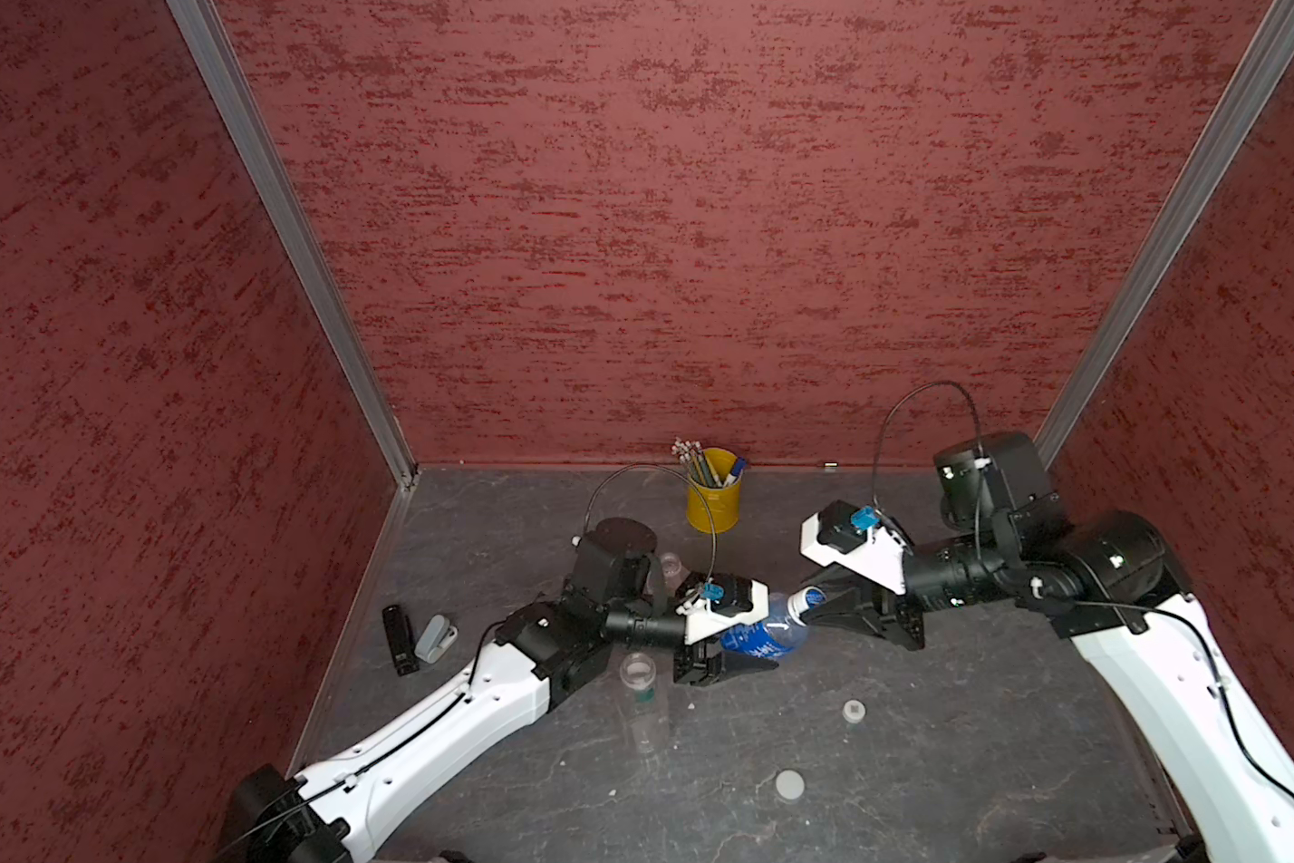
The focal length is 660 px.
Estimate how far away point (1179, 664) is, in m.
0.404
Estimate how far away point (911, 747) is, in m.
0.904
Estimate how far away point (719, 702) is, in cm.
94.4
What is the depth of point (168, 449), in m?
0.706
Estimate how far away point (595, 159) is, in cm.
83.9
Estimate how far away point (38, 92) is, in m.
0.561
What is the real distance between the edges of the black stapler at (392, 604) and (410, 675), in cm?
11.2
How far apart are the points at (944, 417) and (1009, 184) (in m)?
0.401
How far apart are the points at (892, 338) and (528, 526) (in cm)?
68.5
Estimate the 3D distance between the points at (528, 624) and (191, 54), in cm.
75.9
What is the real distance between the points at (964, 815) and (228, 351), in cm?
108.8
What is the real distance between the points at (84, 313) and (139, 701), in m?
0.381
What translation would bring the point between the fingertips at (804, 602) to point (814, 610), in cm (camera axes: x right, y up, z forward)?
0.4, -0.4, -2.9
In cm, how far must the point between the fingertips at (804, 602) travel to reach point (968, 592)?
15.1
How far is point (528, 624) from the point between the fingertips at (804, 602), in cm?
25.3
